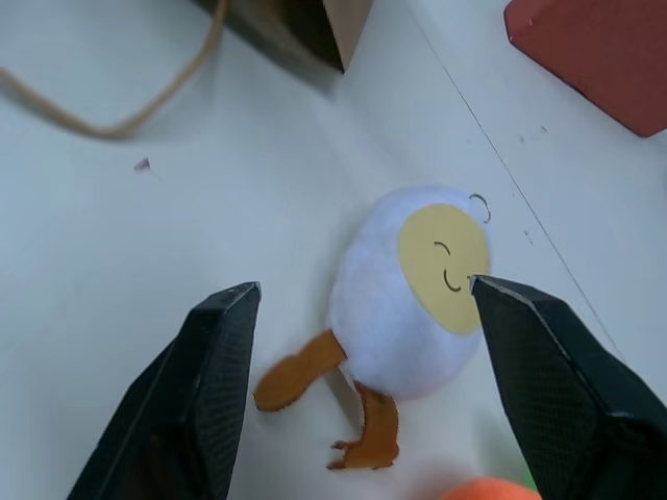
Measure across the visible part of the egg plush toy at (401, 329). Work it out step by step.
Physical size: about 5.4 cm
Opposite edges: (333, 284), (460, 368)
Apparent size = sqrt((460 - 333)^2 + (368 - 284)^2) = 152 px
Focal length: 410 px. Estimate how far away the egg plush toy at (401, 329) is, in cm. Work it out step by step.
Depth = focal length * physical size / apparent size = 410 * 5.4 / 152 = 14.6 cm
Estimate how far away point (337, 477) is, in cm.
13.6
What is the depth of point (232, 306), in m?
0.08
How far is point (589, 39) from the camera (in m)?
0.37
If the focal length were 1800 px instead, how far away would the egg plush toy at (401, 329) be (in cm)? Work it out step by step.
Depth = focal length * physical size / apparent size = 1800 * 5.4 / 152 = 63.9 cm
